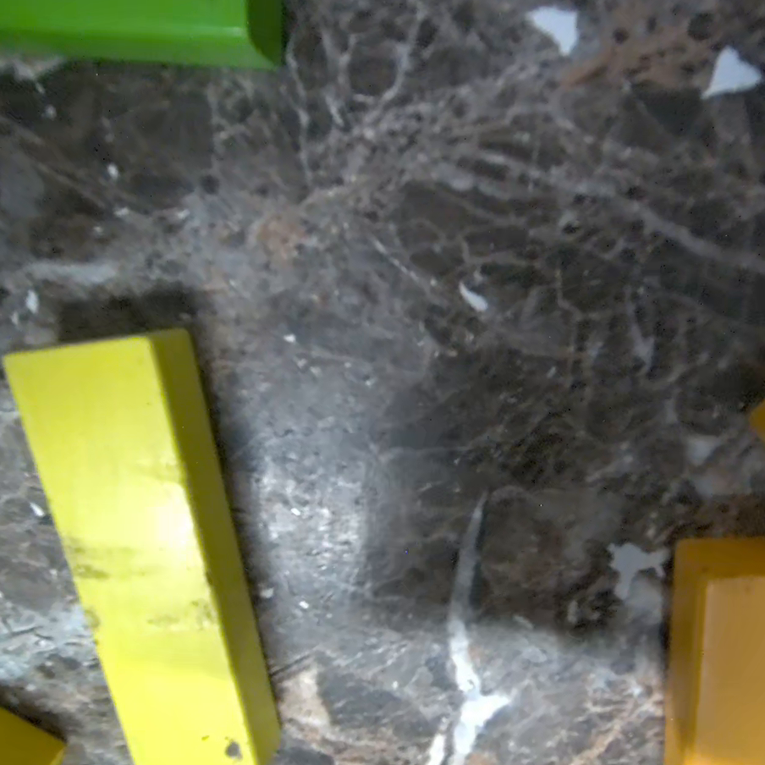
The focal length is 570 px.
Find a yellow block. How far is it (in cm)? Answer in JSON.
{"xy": [113, 408], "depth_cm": 9.9}
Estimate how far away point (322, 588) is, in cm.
12.3
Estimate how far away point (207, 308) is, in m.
0.107
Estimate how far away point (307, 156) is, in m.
0.097
